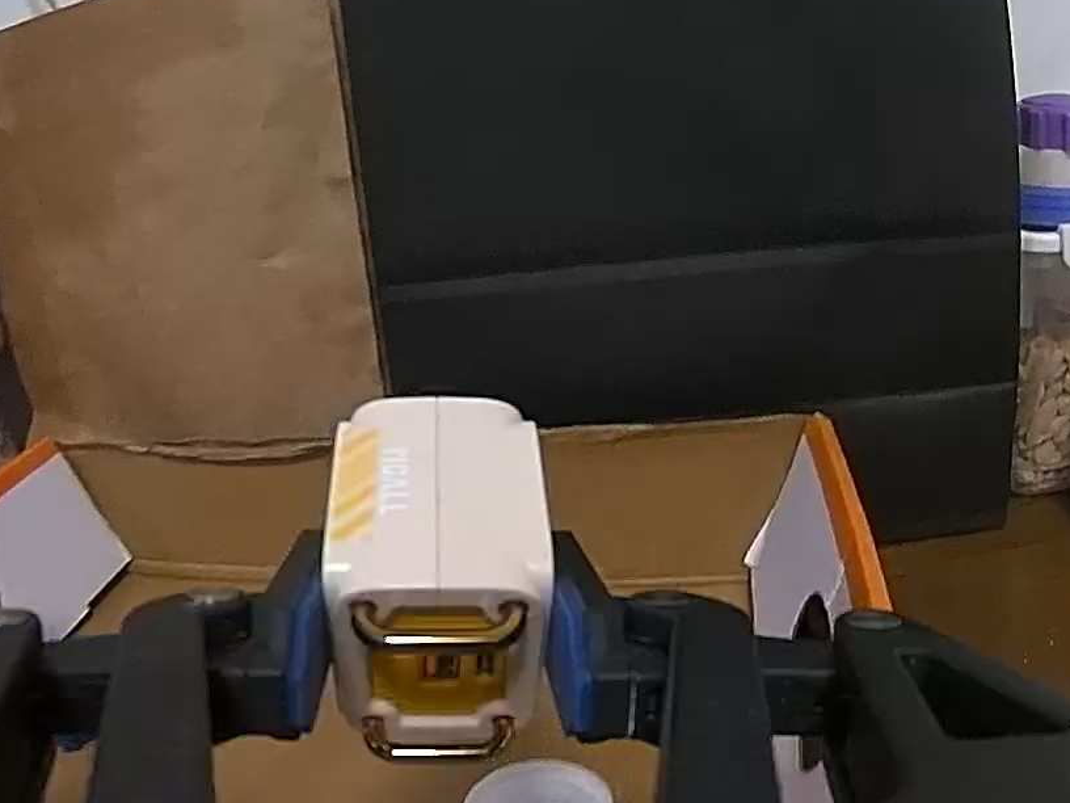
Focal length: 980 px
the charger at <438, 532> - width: 3.0 centimeters
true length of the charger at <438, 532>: 5.5 centimeters
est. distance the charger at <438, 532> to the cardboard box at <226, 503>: 30.4 centimeters
